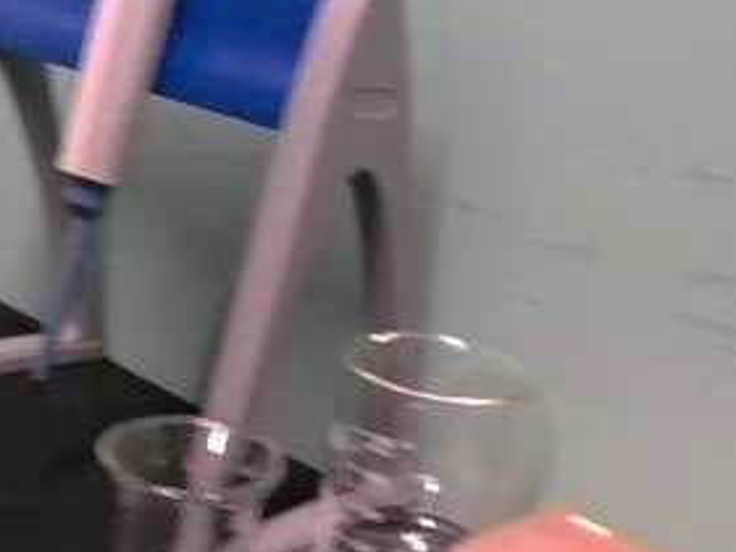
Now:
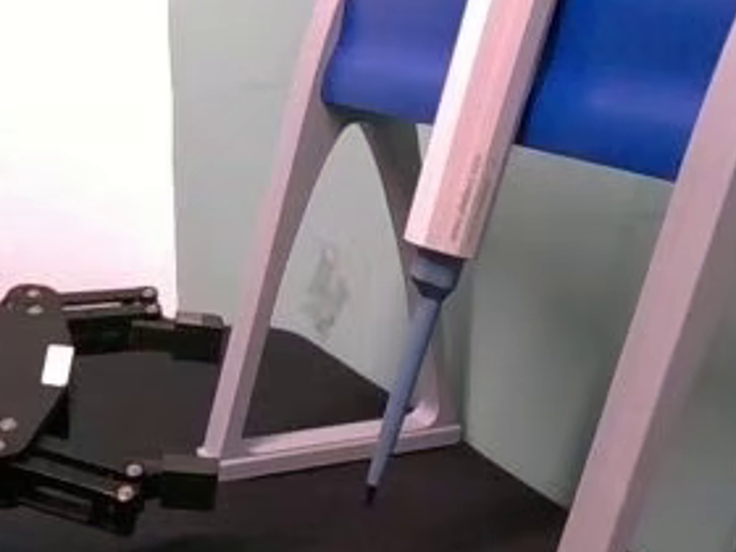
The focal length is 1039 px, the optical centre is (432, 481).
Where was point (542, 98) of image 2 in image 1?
[174, 55]
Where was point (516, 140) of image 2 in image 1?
[152, 88]
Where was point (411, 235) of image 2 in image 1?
[61, 163]
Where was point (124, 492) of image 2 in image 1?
out of view
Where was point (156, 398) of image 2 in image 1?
out of view
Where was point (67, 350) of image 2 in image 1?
out of view
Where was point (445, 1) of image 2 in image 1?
out of view
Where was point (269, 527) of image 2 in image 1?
out of view
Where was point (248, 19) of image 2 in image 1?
out of view
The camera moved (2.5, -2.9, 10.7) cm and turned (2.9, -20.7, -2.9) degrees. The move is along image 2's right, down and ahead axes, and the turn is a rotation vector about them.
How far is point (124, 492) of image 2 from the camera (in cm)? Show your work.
In image 1: out of view, so can't triangulate
Depth by eye ≈ 32.4 cm
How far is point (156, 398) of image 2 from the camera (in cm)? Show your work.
In image 1: out of view, so can't triangulate
Depth by eye ≈ 68.6 cm
